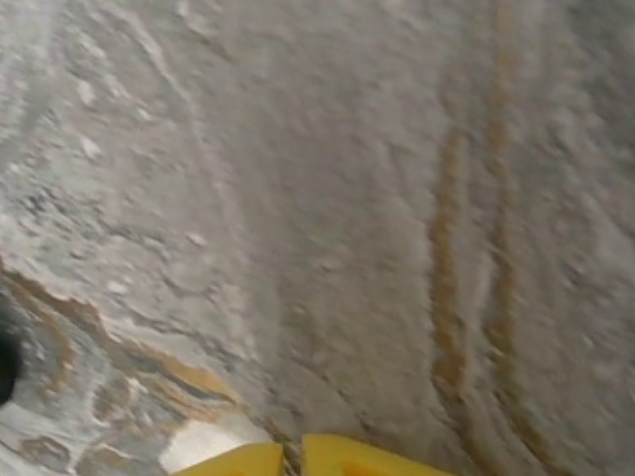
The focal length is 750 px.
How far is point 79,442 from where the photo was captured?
113 millimetres

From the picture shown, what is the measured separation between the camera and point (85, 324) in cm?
10.3

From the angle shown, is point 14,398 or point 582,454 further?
point 14,398

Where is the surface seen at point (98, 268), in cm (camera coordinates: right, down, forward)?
(-2.9, 0.4, 9.8)

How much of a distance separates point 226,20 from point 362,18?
0.015m

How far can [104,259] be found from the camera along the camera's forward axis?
0.097 meters

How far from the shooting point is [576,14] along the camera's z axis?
0.066 metres

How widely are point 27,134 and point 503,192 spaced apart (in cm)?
5.9

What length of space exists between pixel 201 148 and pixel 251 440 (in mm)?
40

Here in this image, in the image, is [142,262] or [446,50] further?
[142,262]

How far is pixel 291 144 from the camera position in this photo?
8.1cm

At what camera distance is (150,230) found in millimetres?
92

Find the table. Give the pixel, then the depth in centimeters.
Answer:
(590,18), 6.6 centimeters

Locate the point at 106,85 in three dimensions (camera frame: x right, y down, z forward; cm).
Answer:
(-2.5, -1.8, 8.6)

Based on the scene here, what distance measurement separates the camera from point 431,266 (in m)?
0.081

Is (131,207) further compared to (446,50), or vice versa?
(131,207)

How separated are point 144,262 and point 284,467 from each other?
30 mm

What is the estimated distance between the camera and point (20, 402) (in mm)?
114
